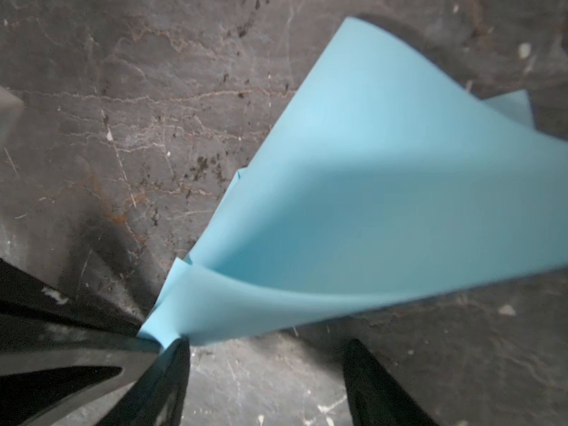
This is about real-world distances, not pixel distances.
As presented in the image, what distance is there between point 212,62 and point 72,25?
8.3 centimetres

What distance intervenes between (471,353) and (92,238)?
0.178 m

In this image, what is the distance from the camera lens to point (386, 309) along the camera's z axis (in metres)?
0.094

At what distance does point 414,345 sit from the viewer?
93 mm

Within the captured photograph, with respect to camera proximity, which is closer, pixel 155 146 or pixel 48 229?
pixel 155 146

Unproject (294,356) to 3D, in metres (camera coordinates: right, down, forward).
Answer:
(0.004, 0.058, 0.104)

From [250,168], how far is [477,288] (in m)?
0.091

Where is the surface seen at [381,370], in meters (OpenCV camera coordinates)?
(0.029, 0.045, 0.075)

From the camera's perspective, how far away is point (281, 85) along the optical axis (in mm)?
94

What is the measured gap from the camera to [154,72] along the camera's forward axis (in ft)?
0.346

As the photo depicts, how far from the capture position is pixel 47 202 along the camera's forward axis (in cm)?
12.9

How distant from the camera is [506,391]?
3.46 inches

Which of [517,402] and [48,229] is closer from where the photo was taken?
[517,402]

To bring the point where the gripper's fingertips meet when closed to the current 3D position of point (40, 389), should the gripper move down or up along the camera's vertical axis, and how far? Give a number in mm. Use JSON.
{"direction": "down", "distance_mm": 21}

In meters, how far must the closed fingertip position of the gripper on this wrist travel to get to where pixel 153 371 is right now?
0.040

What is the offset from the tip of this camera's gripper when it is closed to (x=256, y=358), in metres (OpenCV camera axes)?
(-0.005, 0.012, 0.015)

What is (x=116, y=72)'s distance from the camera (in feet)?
0.361

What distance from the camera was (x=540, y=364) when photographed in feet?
0.279

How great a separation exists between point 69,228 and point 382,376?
16.5 cm

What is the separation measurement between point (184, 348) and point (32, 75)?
0.526 ft

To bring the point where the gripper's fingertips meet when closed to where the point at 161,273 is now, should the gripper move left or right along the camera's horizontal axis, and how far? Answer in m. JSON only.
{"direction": "left", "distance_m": 0.054}

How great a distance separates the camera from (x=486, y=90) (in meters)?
0.080

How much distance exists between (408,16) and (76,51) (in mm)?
151

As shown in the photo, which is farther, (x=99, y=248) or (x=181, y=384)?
(x=99, y=248)

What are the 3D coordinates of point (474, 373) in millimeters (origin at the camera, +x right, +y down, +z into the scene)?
(67, 53, 89)
